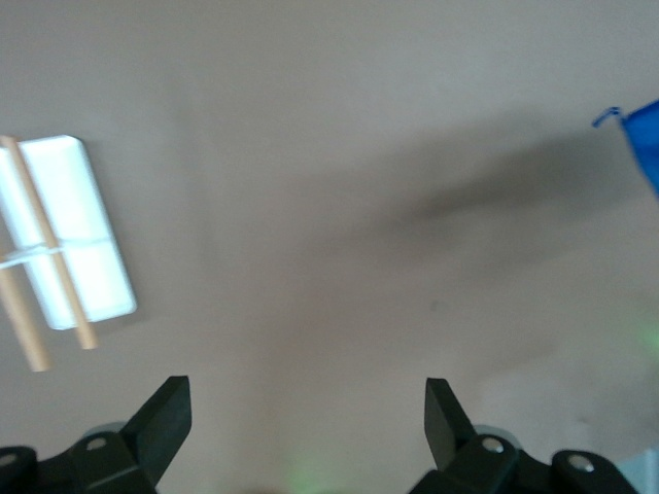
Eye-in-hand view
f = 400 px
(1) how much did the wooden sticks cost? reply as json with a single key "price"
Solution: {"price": "can't tell from the photo"}
(2) Is the separation between the point at pixel (47, 227) and the camera under 90 cm?
Solution: Yes
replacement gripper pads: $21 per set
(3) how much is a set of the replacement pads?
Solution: a set of replacement pads costs $21.
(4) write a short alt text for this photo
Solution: a robot gripper's black fingers point toward a plain grey surface, with wooden sticks by a bright panel on one side and a bit of blue on the other.
(5) For this image, determine the depth of the point at (215, 434).
Solution: 62.8 cm from the camera.
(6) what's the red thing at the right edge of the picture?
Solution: it's blue, not red
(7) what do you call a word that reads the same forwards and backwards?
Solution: it's called a palindrome, like "level".
